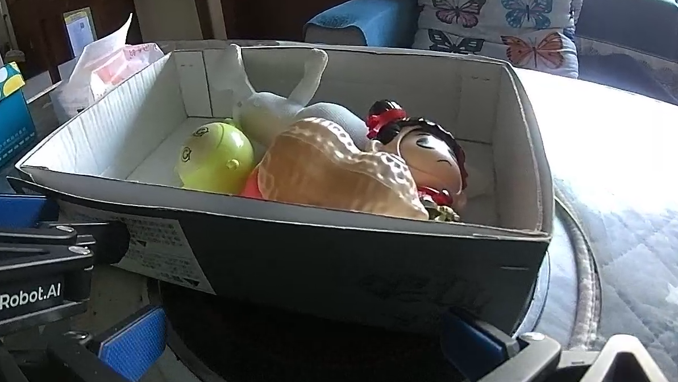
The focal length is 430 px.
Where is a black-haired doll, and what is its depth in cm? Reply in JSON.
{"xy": [434, 158], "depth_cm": 20.5}
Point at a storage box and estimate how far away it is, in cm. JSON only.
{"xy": [383, 271], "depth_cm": 16.0}
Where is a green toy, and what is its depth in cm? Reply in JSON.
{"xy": [216, 155], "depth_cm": 24.4}
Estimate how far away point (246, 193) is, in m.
0.23
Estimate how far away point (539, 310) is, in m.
0.19
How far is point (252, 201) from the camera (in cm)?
16.4
